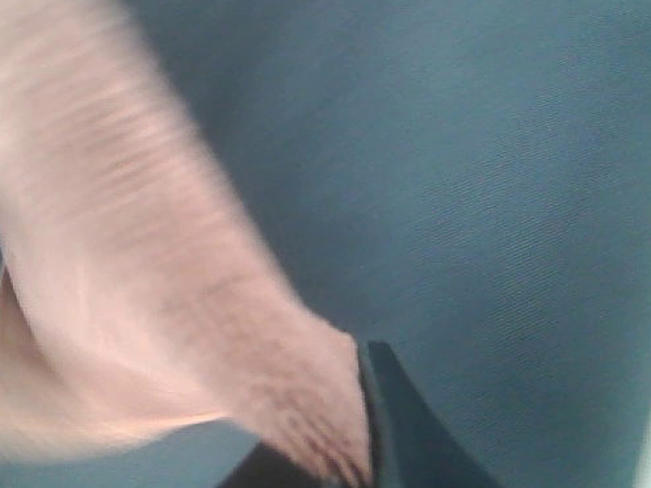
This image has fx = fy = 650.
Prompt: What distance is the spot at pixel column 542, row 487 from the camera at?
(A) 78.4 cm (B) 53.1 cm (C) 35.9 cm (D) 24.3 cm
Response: C

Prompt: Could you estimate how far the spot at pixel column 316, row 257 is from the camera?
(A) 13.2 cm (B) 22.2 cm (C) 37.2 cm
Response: C

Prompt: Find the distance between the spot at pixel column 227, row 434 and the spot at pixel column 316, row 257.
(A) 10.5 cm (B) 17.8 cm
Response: A

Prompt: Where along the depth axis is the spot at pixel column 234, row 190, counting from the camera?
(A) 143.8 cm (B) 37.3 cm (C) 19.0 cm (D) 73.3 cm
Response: B

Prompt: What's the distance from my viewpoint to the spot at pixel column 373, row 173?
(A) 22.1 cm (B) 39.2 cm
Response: B

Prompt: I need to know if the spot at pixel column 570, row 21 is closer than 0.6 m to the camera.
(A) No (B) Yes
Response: B

